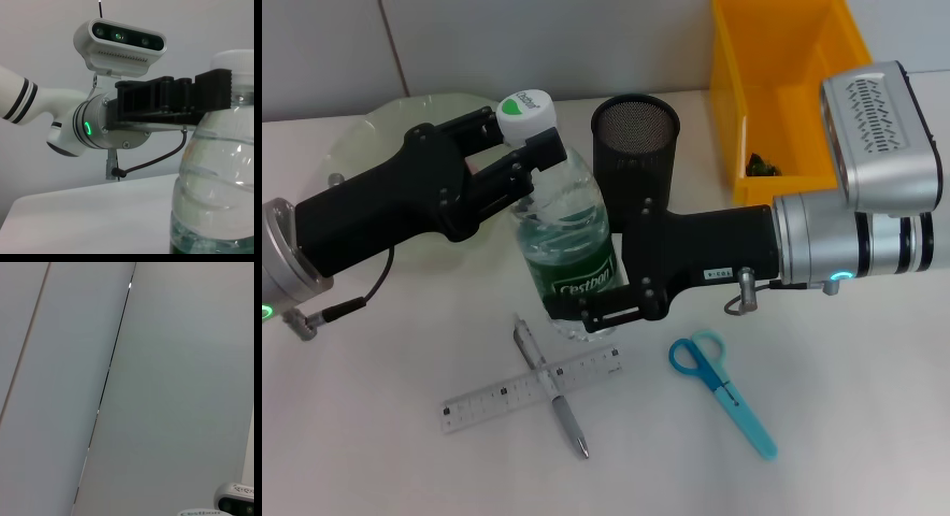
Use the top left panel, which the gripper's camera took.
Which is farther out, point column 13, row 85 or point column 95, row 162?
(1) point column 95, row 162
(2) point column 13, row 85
1
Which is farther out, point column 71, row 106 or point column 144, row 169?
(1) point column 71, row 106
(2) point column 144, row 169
2
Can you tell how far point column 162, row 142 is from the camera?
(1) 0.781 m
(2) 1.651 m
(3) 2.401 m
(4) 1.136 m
1
